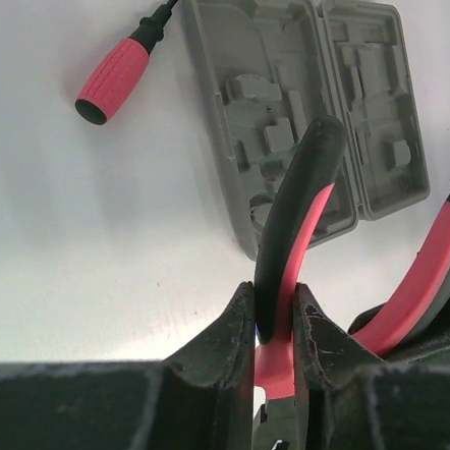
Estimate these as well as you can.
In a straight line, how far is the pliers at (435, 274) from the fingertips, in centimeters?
5.7 cm.

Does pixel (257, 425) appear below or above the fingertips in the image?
Below.

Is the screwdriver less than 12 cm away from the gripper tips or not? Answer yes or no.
No.

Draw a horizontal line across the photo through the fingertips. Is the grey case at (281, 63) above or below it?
Above.

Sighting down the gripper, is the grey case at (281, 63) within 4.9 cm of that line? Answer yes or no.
Yes.

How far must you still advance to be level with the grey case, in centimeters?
24.1 cm.

